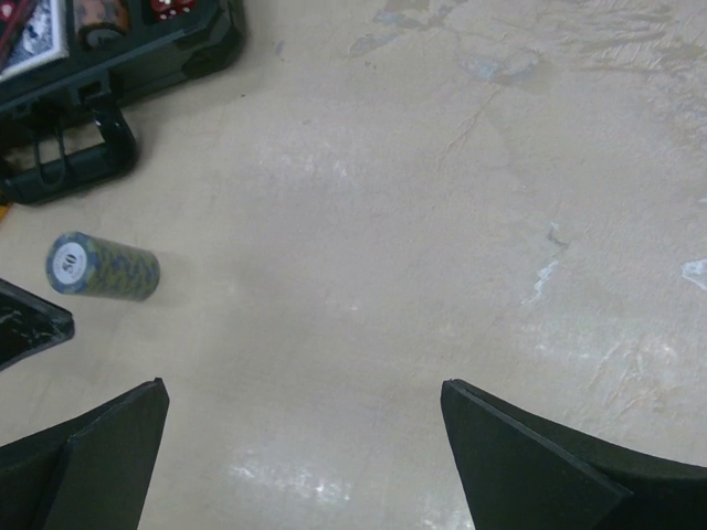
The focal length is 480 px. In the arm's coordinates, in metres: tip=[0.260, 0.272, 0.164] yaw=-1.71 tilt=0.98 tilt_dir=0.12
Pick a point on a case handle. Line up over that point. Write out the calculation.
Case handle: pixel (85, 156)
Spot straight below the gripper: (395, 377)
Error right in the image ≈ -0.221 m
Error up in the image ≈ 0.164 m
Image right, in the arm's axes = (cos(yaw), sin(yaw)) = (cos(-1.71), sin(-1.71)) = (-0.139, -0.990)
Image up, in the arm's axes = (-sin(yaw), cos(yaw)) = (0.990, -0.139)
Move = error right × image right + error up × image up = -0.221 × (-0.139, -0.990) + 0.164 × (0.990, -0.139) = (0.193, 0.196) m
New position = tip + move = (0.260, 0.272) + (0.193, 0.196) = (0.453, 0.468) m
Length of the move = √(0.193² + 0.196²) = 0.275 m
Lined up before the move (within 0.02 m)? 0.275 ≥ 0.02, so no
